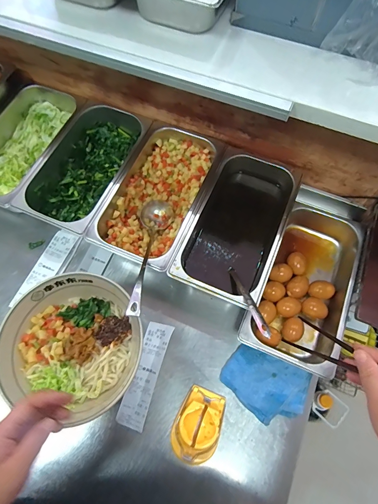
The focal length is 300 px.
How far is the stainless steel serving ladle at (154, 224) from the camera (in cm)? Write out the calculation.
Opposite edges: (164, 201), (125, 316)
True size ≈ 23.4 cm
Size in the image = √((164 - 125)² + (316 - 201)²) = 121 px
Distance = focal length × true size / size in the image = 300 × 23.4 / 121 = 58.0 cm
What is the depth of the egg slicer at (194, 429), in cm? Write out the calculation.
Opposite edges: (214, 392), (183, 461)
True size ≈ 13.0 cm
Size in the image = √((214 - 183)² + (461 - 392)²) = 76 px
Distance = focal length × true size / size in the image = 300 × 13.0 / 76 = 51.3 cm
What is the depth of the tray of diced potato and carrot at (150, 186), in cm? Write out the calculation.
Opposite edges: (186, 131), (123, 256)
True size ≈ 30.4 cm
Size in the image = √((186 - 123)² + (256 - 131)²) = 140 px
Distance = focal length × true size / size in the image = 300 × 30.4 / 140 = 65.1 cm
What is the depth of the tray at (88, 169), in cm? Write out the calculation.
Opposite edges: (117, 109), (45, 221)
True size ≈ 30.0 cm
Size in the image = √((117 - 45)² + (221 - 109)²) = 133 px
Distance = focal length × true size / size in the image = 300 × 30.0 / 133 = 67.7 cm
